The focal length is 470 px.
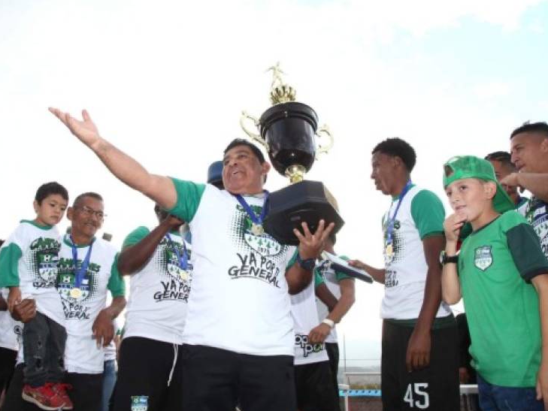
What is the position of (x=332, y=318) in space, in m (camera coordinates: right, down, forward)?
(0.56, 1.08, 4.52)

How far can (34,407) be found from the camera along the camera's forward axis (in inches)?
152

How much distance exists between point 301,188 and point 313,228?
29 centimetres

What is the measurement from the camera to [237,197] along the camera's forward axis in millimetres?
2889

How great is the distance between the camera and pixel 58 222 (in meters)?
4.68

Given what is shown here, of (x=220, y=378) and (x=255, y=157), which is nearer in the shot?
(x=220, y=378)

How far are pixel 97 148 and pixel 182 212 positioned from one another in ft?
2.02

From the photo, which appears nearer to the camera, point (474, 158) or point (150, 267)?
point (474, 158)

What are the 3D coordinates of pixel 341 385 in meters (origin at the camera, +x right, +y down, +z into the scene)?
(0.97, 2.58, 6.74)

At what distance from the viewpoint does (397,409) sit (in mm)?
3254

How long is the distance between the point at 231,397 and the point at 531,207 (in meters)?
2.45

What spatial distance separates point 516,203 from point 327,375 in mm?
2327

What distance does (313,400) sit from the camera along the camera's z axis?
4219 millimetres

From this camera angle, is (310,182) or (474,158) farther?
(474,158)

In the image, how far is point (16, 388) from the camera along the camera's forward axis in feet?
12.8

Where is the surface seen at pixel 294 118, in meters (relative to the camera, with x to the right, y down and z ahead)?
(0.13, -0.57, 3.07)

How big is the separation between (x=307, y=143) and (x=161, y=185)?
99 centimetres

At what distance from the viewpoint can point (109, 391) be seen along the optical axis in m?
6.11

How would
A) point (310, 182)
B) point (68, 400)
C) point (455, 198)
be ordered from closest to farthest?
point (310, 182), point (455, 198), point (68, 400)

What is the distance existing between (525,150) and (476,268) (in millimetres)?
1198

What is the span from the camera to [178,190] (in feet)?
8.77

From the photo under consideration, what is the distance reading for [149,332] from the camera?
3.72 metres

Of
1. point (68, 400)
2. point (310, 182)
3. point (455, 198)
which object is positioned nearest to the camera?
point (310, 182)
